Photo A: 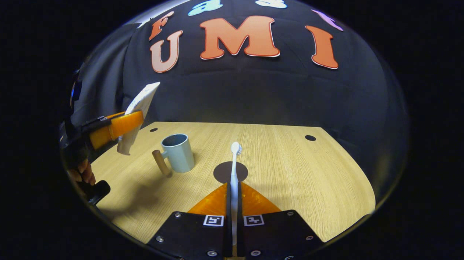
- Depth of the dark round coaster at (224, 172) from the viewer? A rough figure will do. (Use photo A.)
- The depth of the dark round coaster at (224, 172) is 286 mm.
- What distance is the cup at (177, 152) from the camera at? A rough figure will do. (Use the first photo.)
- The cup at (177, 152) is at a depth of 260 mm.
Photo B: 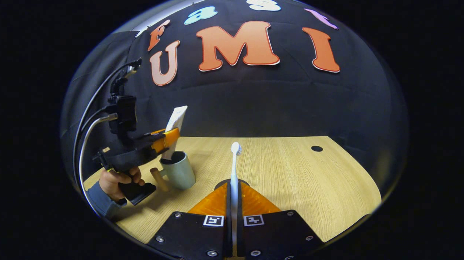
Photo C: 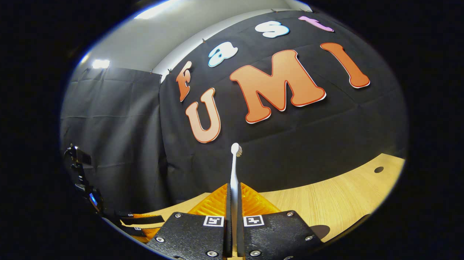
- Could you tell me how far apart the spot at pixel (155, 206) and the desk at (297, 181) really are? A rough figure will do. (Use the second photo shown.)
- From the spot at pixel (155, 206) to the desk at (297, 181) it is 373 mm.
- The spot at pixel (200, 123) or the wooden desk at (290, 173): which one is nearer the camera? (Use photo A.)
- Comparing the spot at pixel (200, 123) with the wooden desk at (290, 173), the nearer to the camera is the wooden desk at (290, 173).
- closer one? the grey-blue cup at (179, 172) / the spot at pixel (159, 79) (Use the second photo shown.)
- Of the spot at pixel (159, 79) and the grey-blue cup at (179, 172), the one nearer the lens is the grey-blue cup at (179, 172).
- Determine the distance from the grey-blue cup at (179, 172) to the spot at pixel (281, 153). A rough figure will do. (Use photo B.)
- As the crow flies, the grey-blue cup at (179, 172) to the spot at pixel (281, 153) is 334 mm.
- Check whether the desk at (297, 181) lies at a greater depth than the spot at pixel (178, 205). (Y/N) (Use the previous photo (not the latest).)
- Y
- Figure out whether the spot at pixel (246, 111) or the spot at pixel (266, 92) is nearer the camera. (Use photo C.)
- Weighing the spot at pixel (266, 92) against the spot at pixel (246, 111) for camera distance, the nearer is the spot at pixel (266, 92).
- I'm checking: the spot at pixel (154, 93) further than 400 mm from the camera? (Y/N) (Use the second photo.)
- Y
